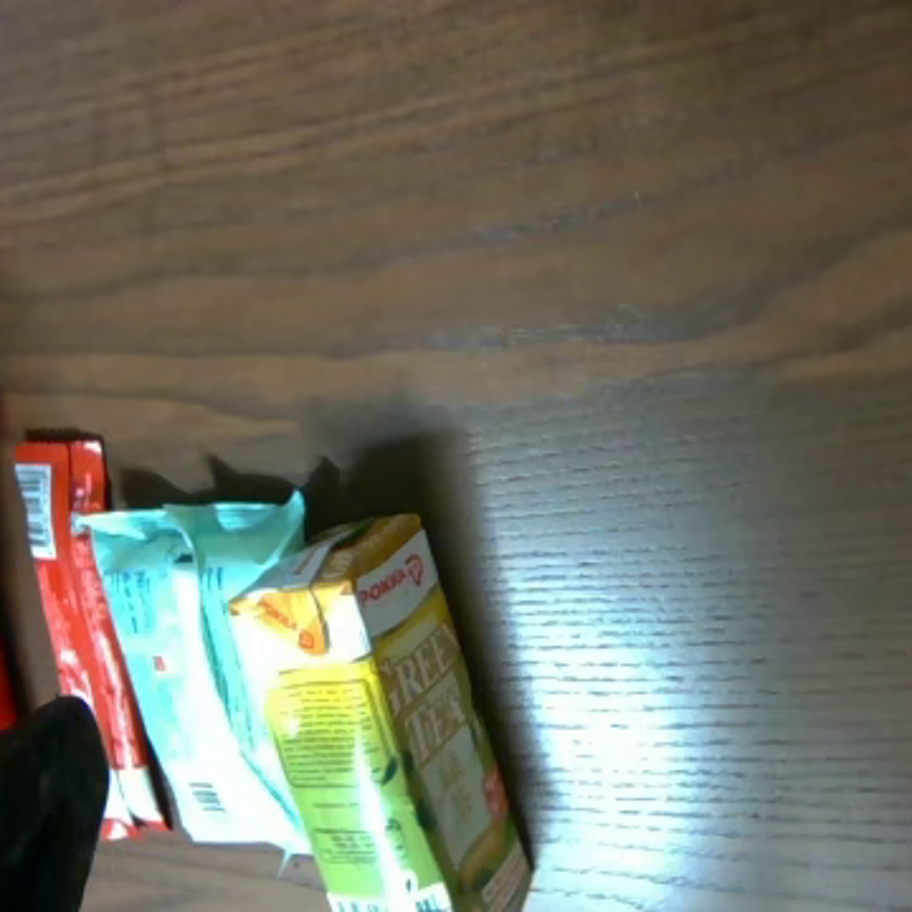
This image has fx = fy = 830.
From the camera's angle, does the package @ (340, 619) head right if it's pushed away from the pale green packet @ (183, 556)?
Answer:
yes
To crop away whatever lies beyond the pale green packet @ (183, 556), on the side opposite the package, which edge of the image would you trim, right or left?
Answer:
left
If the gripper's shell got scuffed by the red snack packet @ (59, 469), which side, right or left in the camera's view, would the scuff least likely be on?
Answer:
right
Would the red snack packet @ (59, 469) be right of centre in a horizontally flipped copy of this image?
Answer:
yes
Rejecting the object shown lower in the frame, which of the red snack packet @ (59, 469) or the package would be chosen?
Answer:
the red snack packet
